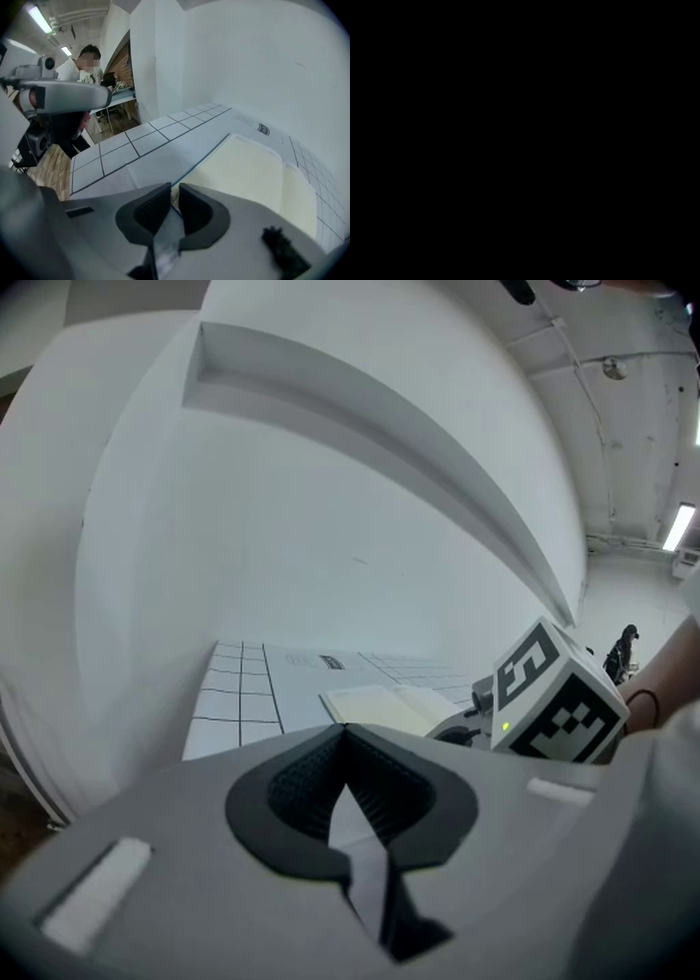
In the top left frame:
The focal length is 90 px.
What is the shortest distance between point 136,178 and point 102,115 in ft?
9.20

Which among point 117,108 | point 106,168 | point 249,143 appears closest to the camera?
point 106,168

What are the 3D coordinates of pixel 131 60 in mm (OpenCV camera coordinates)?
(-423, -758, 630)

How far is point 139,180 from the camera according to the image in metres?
0.12

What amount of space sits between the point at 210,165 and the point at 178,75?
21.41 inches

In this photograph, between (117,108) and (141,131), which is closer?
(141,131)

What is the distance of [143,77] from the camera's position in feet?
1.66

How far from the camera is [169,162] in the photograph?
150 mm

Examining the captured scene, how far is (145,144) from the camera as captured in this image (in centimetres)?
18.2

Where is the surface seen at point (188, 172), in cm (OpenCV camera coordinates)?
(2.2, 5.1, 13.4)

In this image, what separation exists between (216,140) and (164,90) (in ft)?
1.41

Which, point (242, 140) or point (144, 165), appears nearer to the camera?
point (144, 165)

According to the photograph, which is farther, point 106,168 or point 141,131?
point 141,131

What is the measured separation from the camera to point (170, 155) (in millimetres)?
161

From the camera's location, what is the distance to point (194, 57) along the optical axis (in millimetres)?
381

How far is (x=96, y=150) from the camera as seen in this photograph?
162 mm

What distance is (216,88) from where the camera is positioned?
15.31 inches

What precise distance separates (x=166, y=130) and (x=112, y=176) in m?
0.15

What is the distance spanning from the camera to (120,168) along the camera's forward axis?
0.14 meters

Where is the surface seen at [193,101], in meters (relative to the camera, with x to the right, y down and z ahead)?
(0.118, -0.242, 0.534)

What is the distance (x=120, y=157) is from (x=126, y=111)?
236.5cm

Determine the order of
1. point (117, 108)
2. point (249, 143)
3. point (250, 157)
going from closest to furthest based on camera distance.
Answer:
1. point (250, 157)
2. point (249, 143)
3. point (117, 108)

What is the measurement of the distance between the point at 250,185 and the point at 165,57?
0.59m
